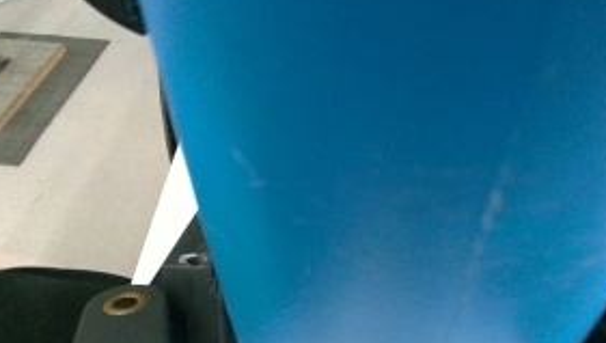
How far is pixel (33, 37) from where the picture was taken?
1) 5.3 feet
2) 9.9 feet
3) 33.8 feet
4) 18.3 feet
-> 1
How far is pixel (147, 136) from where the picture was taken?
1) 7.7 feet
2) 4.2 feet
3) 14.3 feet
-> 2
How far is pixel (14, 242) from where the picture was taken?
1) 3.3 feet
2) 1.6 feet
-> 1
